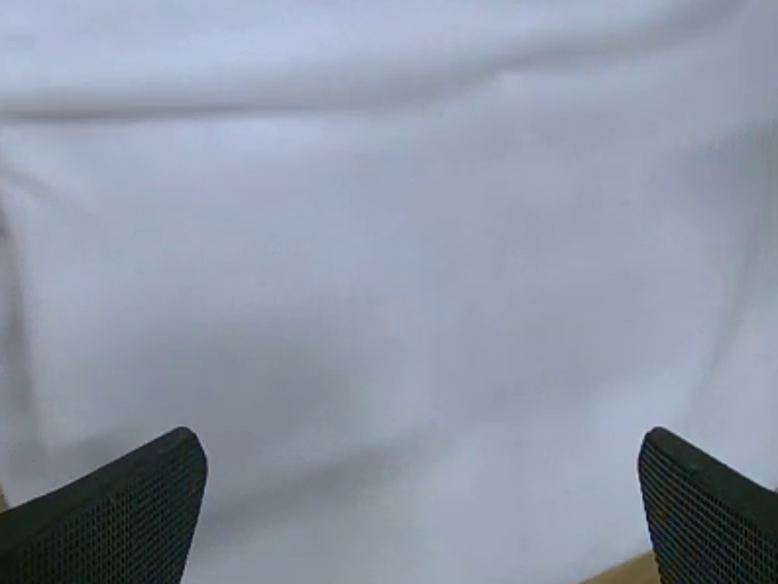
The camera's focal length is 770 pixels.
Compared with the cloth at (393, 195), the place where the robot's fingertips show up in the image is lower.
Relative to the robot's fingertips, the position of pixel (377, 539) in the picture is lower.
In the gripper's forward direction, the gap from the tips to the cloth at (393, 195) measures 96 millimeters.
